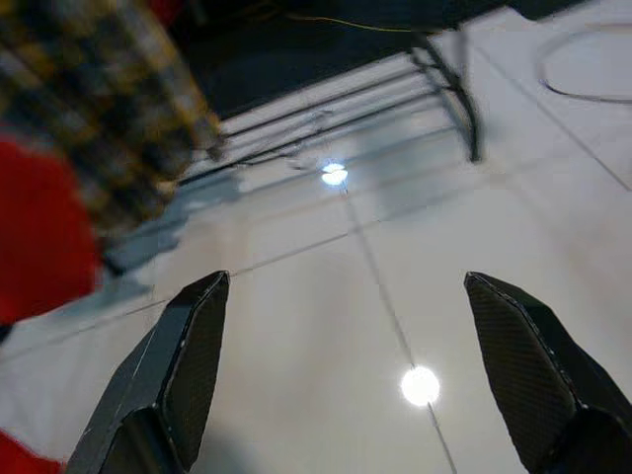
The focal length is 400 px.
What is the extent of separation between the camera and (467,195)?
939 millimetres

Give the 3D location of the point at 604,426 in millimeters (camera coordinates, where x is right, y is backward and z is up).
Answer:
(48, -67, -32)

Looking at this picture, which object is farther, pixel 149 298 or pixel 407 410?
pixel 149 298

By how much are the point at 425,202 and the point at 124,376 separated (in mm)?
942

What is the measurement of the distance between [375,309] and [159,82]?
0.69 m

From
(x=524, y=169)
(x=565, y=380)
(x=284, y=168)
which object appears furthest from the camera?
(x=284, y=168)

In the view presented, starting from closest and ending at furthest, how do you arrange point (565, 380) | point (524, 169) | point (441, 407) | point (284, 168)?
point (565, 380) < point (441, 407) < point (524, 169) < point (284, 168)

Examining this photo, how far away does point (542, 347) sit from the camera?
78 millimetres

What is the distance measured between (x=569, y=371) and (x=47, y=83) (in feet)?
3.26

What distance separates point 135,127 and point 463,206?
788 millimetres

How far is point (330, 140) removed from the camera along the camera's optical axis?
121.4 cm

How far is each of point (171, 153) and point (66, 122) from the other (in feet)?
0.78

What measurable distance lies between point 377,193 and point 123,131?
2.072ft

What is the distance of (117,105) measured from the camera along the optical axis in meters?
0.89

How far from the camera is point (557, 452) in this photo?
2.85 inches

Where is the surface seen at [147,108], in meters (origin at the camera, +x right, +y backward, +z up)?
(-0.388, -0.924, 0.286)

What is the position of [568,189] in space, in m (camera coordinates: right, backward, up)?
(0.555, -0.880, 0.095)

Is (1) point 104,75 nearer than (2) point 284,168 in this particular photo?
Yes

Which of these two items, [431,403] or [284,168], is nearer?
[431,403]

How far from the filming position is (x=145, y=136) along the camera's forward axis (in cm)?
96.8

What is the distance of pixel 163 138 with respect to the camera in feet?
3.24

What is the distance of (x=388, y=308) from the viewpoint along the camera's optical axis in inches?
33.01

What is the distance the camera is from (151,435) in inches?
2.65
